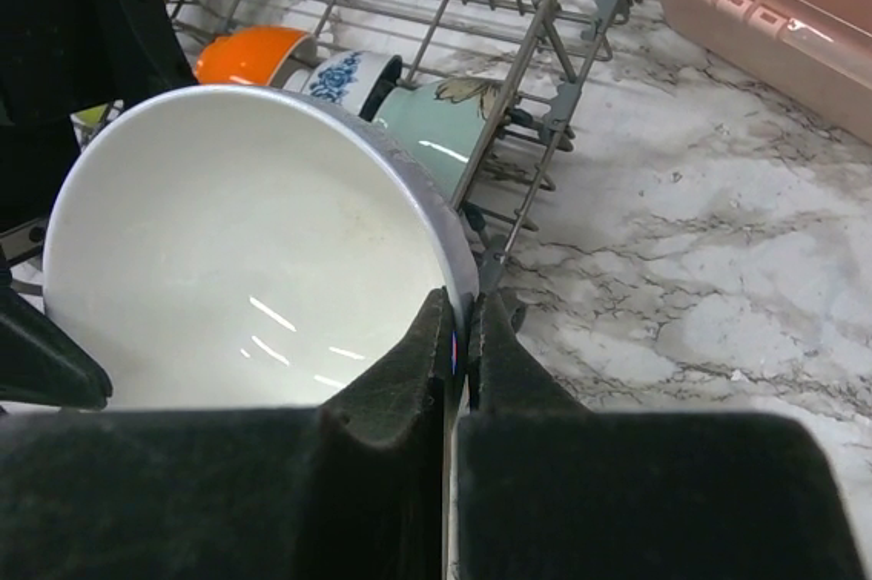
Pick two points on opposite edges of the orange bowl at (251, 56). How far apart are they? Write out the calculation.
True size ~ 7.8 cm
Edge pixels: (200, 56), (315, 56)
Size in the image = 315 - 200 = 115 px
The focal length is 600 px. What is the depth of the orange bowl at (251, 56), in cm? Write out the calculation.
Depth = focal length * true size / size in the image = 600 * 7.8 / 115 = 40.7 cm
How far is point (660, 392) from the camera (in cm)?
37.2
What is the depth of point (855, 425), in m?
0.33
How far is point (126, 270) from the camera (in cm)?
16.7
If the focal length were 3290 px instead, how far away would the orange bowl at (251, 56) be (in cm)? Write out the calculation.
Depth = focal length * true size / size in the image = 3290 * 7.8 / 115 = 223.1 cm
